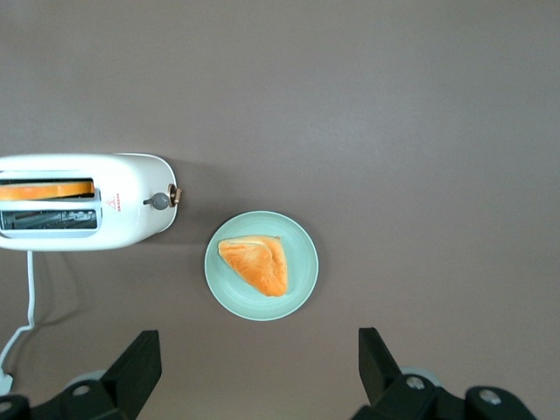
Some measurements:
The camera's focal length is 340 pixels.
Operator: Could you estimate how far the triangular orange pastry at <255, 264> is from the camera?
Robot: approx. 562 mm
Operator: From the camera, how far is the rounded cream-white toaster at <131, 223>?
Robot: approx. 441 mm
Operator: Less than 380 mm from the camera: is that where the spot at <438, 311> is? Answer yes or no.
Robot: no
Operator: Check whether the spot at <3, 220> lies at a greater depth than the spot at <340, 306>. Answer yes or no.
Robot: no
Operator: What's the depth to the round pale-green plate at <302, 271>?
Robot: approx. 604 mm
